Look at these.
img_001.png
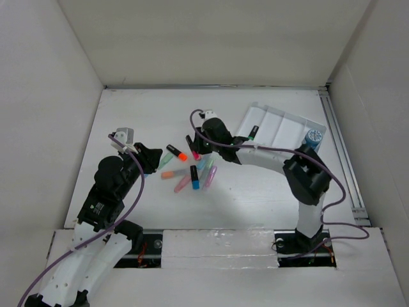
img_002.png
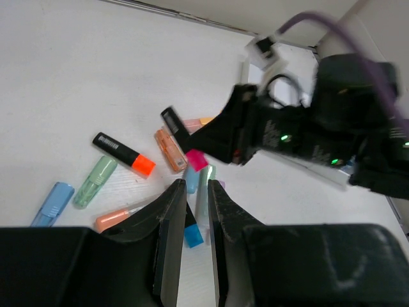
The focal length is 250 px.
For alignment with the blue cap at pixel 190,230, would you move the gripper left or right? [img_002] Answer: Left
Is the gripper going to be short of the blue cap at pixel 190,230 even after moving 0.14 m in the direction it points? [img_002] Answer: No
